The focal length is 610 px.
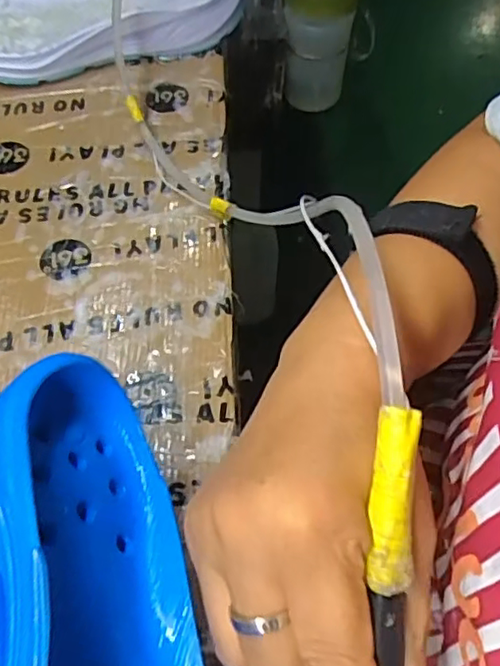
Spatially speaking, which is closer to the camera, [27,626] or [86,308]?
[27,626]

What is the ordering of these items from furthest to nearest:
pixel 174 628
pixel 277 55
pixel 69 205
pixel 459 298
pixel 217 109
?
pixel 277 55, pixel 217 109, pixel 69 205, pixel 459 298, pixel 174 628

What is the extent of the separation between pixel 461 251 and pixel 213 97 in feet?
0.988

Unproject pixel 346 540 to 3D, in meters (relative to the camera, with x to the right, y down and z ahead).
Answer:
(0.025, 0.055, 0.165)

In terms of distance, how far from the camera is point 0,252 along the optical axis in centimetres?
41.0

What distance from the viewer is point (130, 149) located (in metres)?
0.456

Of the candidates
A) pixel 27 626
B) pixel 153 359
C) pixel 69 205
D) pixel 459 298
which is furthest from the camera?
pixel 69 205

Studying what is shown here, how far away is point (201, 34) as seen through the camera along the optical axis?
0.500 meters

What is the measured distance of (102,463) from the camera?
0.869 feet

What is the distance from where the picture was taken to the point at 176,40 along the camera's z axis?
0.499 m

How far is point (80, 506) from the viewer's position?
0.788 ft

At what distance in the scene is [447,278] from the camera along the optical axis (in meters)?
0.250

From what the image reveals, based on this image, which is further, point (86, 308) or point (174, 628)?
point (86, 308)

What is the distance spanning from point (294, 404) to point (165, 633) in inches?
4.01

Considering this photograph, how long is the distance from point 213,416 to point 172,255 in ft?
0.385

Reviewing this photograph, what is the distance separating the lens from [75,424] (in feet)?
0.869

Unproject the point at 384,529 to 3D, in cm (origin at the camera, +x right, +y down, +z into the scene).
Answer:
(3.6, 5.3, 17.0)

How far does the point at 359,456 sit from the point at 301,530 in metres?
0.030

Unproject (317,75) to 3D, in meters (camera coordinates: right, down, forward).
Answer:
(0.077, -0.296, 0.696)

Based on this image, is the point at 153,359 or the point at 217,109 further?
the point at 217,109

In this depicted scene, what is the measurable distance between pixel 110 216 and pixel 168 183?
47mm

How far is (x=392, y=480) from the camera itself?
6.67 inches

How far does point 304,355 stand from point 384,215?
0.290ft
